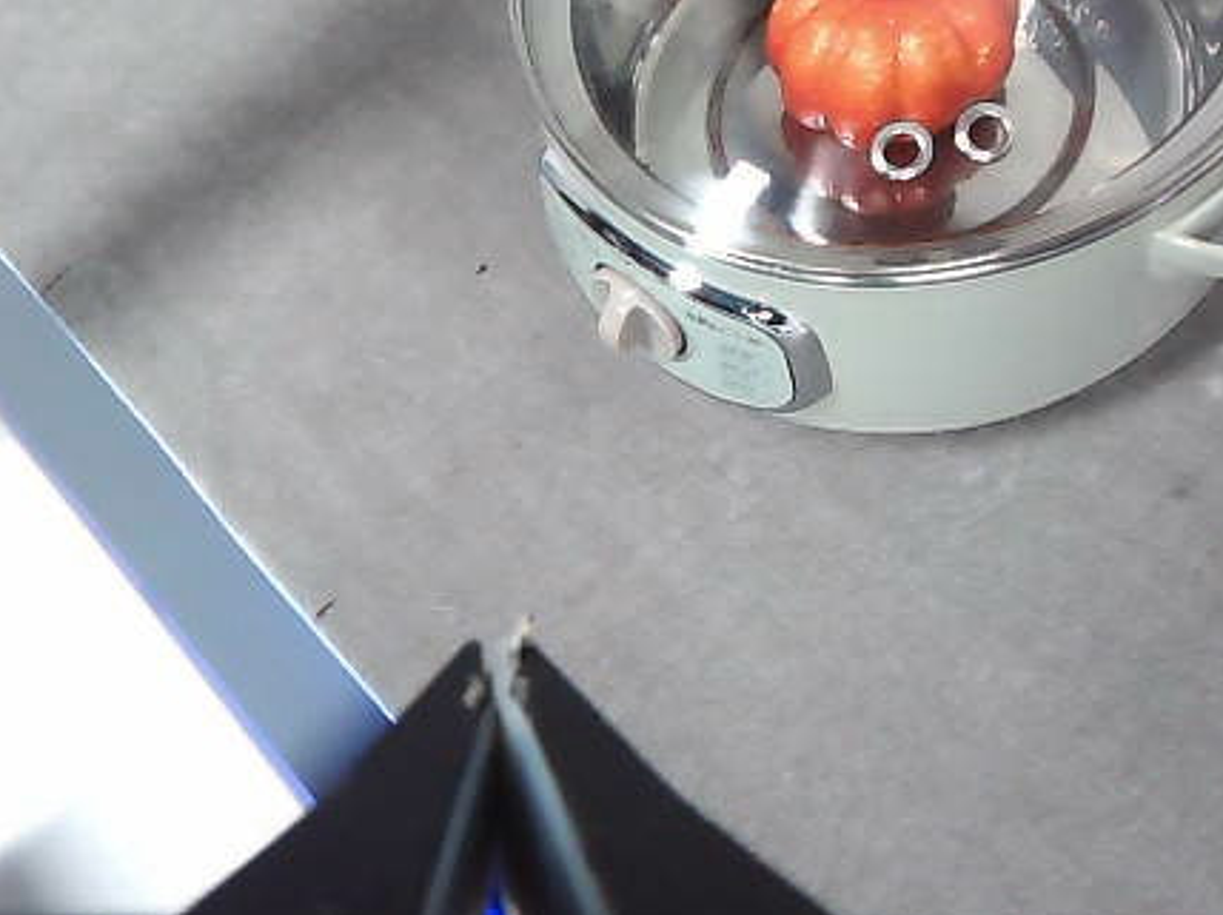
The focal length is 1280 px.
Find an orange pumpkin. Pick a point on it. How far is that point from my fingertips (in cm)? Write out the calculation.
Where the fingertips would meet: at (497, 674), depth ~ 13.4 cm
Orange pumpkin: at (879, 38), depth ~ 41.5 cm
Forward = object depth - fingertip depth = 41.5 - 13.4 = 28.1 cm
Right of the fingertips ~ 12.3 cm
Down from the fingertips ~ -15.1 cm
Straight-line distance = sqrt(forward**2 + right**2 + down**2) = sqrt(28.1**2 + 12.3**2 + (-15.1)**2) = 34.2 cm
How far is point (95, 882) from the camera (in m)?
0.496
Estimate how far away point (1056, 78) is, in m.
0.488
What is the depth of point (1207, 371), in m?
0.457
